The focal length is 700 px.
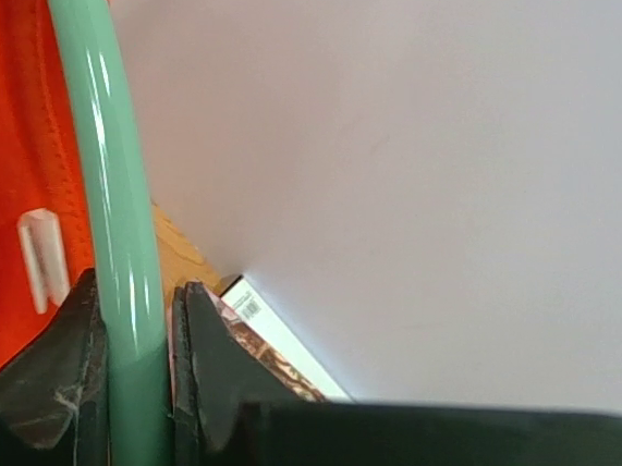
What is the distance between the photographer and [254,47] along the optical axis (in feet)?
1.67

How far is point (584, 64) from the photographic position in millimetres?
429

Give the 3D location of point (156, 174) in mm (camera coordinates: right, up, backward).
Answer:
(-139, 53, -619)

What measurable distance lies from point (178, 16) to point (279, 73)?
3.61 inches

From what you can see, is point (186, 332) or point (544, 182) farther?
point (544, 182)

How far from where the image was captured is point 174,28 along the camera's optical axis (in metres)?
0.53

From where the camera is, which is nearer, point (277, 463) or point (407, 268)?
point (277, 463)

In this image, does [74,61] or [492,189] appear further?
[492,189]

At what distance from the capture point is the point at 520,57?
1.441 ft

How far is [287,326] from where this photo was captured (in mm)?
637

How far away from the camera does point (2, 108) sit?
5.93 inches

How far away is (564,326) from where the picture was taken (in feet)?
1.72

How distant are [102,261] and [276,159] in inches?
17.69

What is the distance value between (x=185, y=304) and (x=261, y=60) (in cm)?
41.1

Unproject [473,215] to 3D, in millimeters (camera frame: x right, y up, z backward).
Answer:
(105, 13, -507)

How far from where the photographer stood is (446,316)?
0.56 metres

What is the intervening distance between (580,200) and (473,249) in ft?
0.26
